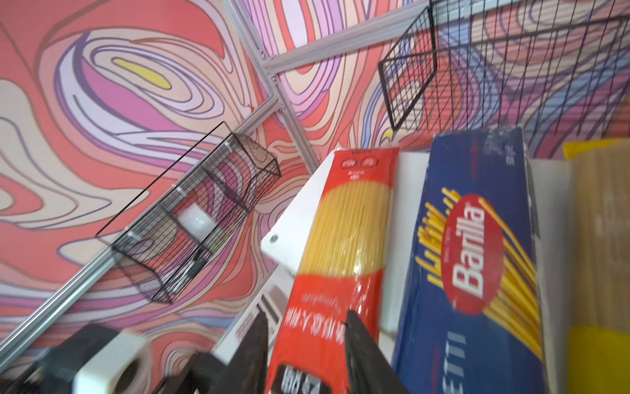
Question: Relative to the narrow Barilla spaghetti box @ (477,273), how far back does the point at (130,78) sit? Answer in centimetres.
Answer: 31.5cm

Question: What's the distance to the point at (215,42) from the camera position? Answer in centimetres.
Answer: 54.2cm

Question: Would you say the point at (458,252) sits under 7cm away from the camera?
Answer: no

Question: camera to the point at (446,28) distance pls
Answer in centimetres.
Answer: 32.8cm

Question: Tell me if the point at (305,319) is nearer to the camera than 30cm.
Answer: yes

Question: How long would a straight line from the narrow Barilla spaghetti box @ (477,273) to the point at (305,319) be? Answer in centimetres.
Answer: 12.0cm

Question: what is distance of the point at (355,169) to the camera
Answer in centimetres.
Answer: 27.0cm

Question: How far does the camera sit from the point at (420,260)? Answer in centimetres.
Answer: 16.1cm

